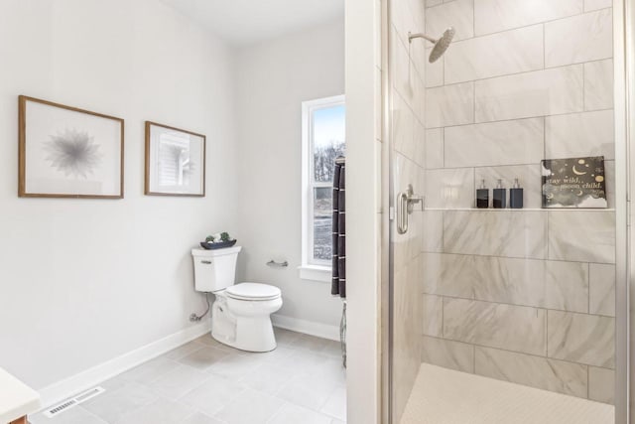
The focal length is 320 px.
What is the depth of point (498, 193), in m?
1.707
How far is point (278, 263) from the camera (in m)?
3.010
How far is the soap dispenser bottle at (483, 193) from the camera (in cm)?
174.4
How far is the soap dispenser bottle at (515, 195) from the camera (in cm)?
166.4
